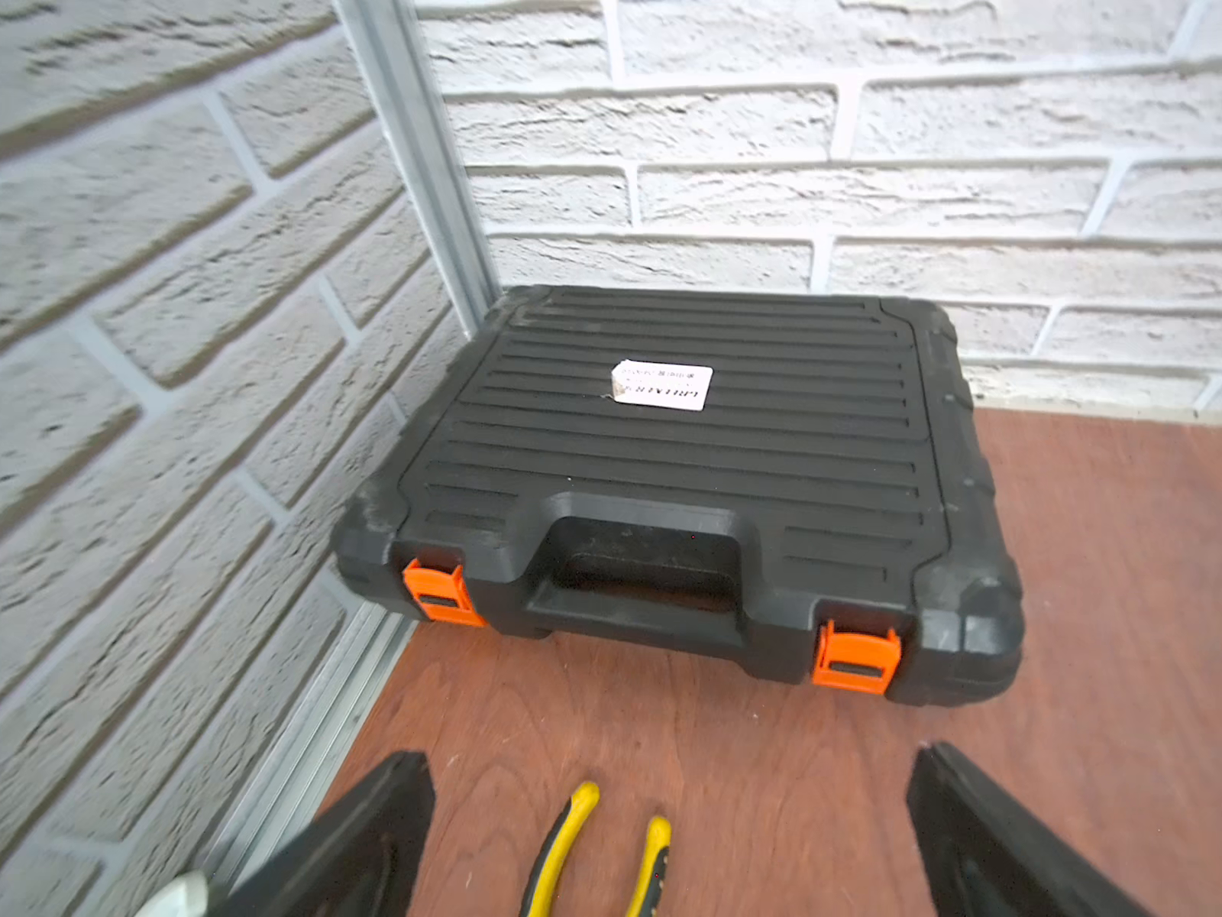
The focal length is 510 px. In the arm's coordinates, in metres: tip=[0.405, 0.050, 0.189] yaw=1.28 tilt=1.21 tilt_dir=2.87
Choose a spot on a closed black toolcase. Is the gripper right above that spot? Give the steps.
Closed black toolcase: pixel (690, 476)
Going straight down, the gripper lands at: (696, 886)
Offset right in the image ≈ 0.003 m
Offset up in the image ≈ 0.165 m
Image right, in the arm's axes = (cos(yaw), sin(yaw)) = (cos(1.28), sin(1.28)) = (0.287, 0.958)
Image up, in the arm's axes = (-sin(yaw), cos(yaw)) = (-0.958, 0.287)
Move = offset right × image right + offset up × image up = 0.003 × (0.287, 0.958) + 0.165 × (-0.958, 0.287) = (-0.157, 0.050) m
New position = tip + move = (0.405, 0.050) + (-0.157, 0.050) = (0.248, 0.100) m
Length of the move = √((-0.157)² + 0.050²) = 0.165 m
Lined up (within 0.02 m)? 0.165 ≥ 0.02, so no
